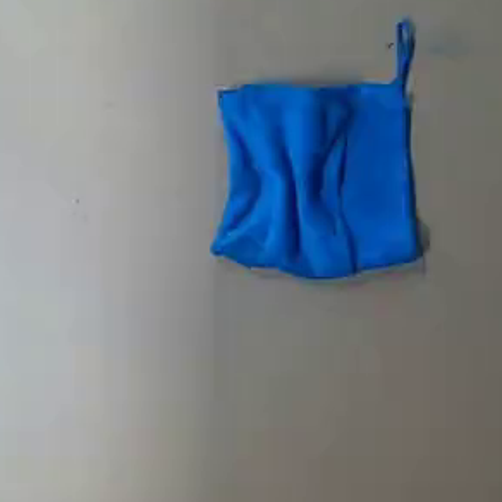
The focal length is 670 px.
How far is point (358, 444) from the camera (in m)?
0.579
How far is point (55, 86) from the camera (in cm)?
53.1
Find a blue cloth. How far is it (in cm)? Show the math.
Position in the image: (318, 207)
Edges: (229, 154), (408, 148)
Apparent size = sqrt((408 - 229)^2 + (154 - 148)^2) = 179 px
True size ≈ 14.0 cm
Depth = focal length * true size / apparent size = 670 * 14.0 / 179 = 52.4 cm
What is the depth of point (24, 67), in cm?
52.9
